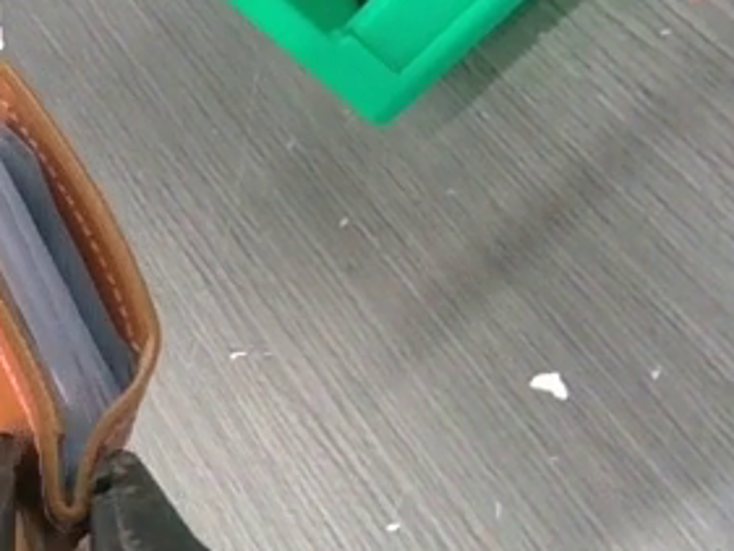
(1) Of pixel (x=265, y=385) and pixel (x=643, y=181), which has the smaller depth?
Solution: pixel (x=643, y=181)
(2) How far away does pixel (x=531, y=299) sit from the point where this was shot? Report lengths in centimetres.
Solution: 33.2
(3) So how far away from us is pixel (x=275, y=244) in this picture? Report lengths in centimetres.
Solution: 37.8
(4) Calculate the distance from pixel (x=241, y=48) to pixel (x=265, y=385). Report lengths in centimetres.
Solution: 11.7
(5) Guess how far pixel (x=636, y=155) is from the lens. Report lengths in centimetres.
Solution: 32.2
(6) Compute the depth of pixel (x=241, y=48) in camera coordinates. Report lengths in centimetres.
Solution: 39.6
